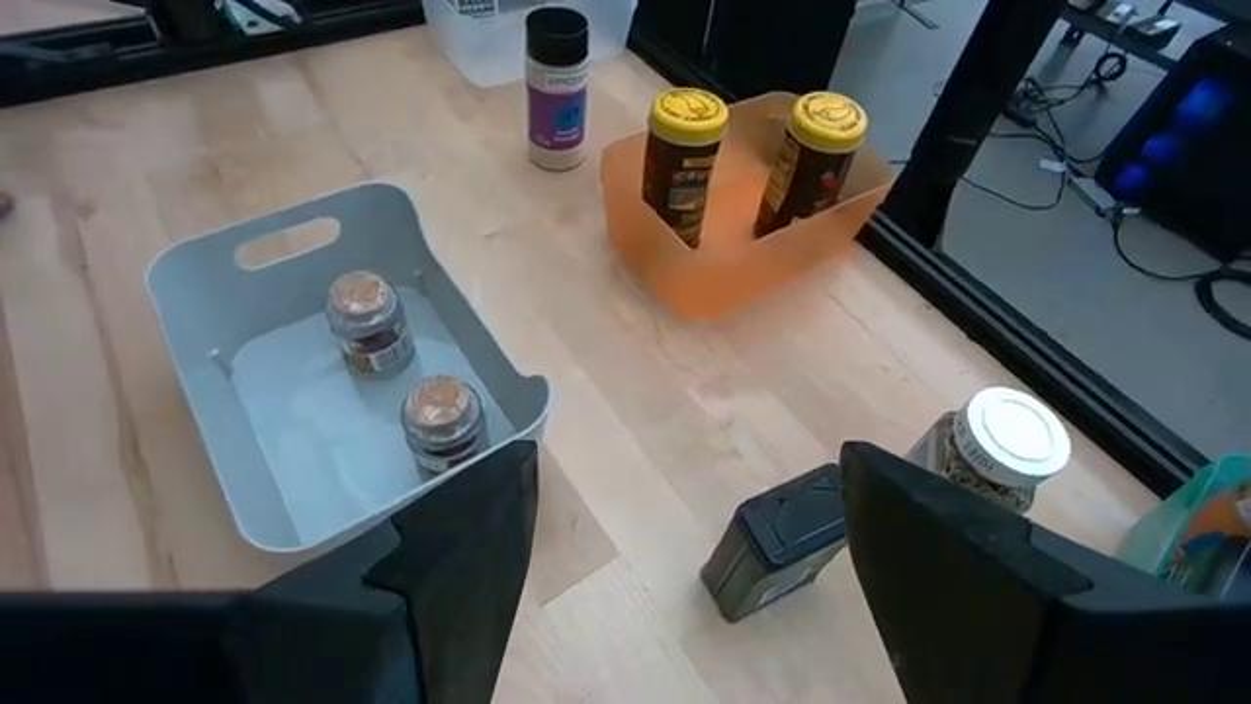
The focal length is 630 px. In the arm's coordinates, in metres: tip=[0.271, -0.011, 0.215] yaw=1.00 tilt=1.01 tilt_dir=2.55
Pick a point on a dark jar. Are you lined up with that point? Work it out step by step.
Dark jar: pixel (784, 548)
Where the gripper would land if lowered vertically: (638, 695)
Gap right in the image ≈ 0.057 m
Gap up in the image ≈ 0.041 m
Image right, in the arm's axes = (cos(yaw), sin(yaw)) = (cos(1.00), sin(1.00)) = (0.540, 0.841)
Image up, in the arm's axes = (-sin(yaw), cos(yaw)) = (-0.841, 0.540)
Move = gap right · image right + gap up · image up = 0.057 · (0.540, 0.841) + 0.041 · (-0.841, 0.540) = (-0.004, 0.070) m
Goal = tip + move = (0.271, -0.011) + (-0.004, 0.070) = (0.267, 0.059) m
Length of the move = √((-0.004)² + 0.070²) = 0.070 m
Lined up (within 0.02 m)? 0.070 ≥ 0.02, so no
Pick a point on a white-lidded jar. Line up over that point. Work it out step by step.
White-lidded jar: pixel (997, 450)
Where the gripper would land if lowered vertically: (638, 695)
Gap right in the image ≈ 0.149 m
Gap up in the image ≈ 0.078 m
Image right, in the arm's axes = (cos(yaw), sin(yaw)) = (cos(1.00), sin(1.00)) = (0.540, 0.841)
Image up, in the arm's axes = (-sin(yaw), cos(yaw)) = (-0.841, 0.540)
Move = gap right · image right + gap up · image up = 0.149 · (0.540, 0.841) + 0.078 · (-0.841, 0.540) = (0.015, 0.167) m
Goal = tip + move = (0.271, -0.011) + (0.015, 0.167) = (0.286, 0.156) m
Length of the move = √(0.015² + 0.167²) = 0.168 m
Lined up before moving (within 0.02 m)? 0.168 ≥ 0.02, so no
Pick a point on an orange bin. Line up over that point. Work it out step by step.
Orange bin: pixel (733, 264)
Where the gripper would land if lowered vertically: (638, 695)
Gap right in the image ≈ 0.060 m
Gap up in the image ≈ 0.231 m
Image right, in the arm's axes = (cos(yaw), sin(yaw)) = (cos(1.00), sin(1.00)) = (0.540, 0.841)
Image up, in the arm's axes = (-sin(yaw), cos(yaw)) = (-0.841, 0.540)
Move = gap right · image right + gap up · image up = 0.060 · (0.540, 0.841) + 0.231 · (-0.841, 0.540) = (-0.162, 0.175) m
Goal = tip + move = (0.271, -0.011) + (-0.162, 0.175) = (0.109, 0.164) m
Length of the move = √((-0.162)² + 0.175²) = 0.238 m
Lined up before moving (within 0.02 m)? 0.238 ≥ 0.02, so no
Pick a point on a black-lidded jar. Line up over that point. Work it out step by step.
Black-lidded jar: pixel (558, 79)
Where the gripper would land if lowered vertically: (638, 695)
Gap right in the image ≈ -0.058 m
Gap up in the image ≈ 0.381 m
Image right, in the arm's axes = (cos(yaw), sin(yaw)) = (cos(1.00), sin(1.00)) = (0.540, 0.841)
Image up, in the arm's axes = (-sin(yaw), cos(yaw)) = (-0.841, 0.540)
Move = gap right · image right + gap up · image up = -0.058 · (0.540, 0.841) + 0.381 · (-0.841, 0.540) = (-0.352, 0.157) m
Goal = tip + move = (0.271, -0.011) + (-0.352, 0.157) = (-0.081, 0.146) m
Length of the move = √((-0.352)² + 0.157²) = 0.385 m
Lined up before moving (within 0.02 m)? 0.385 ≥ 0.02, so no
